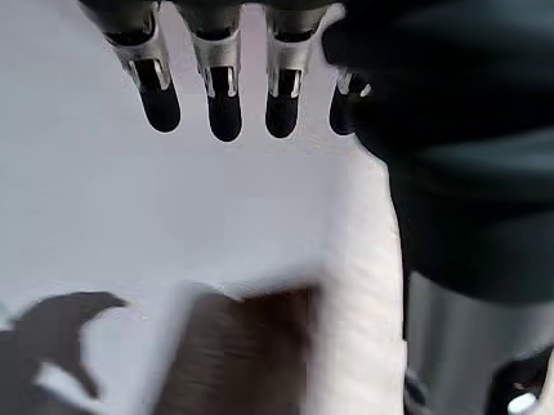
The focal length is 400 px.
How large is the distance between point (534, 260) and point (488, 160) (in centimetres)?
1.8

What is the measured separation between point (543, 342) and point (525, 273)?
1.8 cm

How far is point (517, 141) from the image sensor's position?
0.056 m

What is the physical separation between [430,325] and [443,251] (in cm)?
1.7

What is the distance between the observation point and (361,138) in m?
0.073

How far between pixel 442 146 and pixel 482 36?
14 mm

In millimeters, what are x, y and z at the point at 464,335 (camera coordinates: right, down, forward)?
(33, 23, 74)

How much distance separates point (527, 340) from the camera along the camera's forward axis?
0.235 ft

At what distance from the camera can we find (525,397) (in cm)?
7.9

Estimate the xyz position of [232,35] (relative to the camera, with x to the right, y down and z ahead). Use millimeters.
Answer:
(-16, -61, 150)

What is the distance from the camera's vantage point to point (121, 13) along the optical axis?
10.5 cm

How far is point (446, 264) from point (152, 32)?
0.109m

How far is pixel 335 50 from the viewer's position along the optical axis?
2.57 inches

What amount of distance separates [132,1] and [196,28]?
6.2 cm

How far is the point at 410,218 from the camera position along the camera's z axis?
0.070 metres

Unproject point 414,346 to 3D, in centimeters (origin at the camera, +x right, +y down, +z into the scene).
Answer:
(2.8, 2.8, 8.3)

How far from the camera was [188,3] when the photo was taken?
0.079m

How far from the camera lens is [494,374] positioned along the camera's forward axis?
76 mm
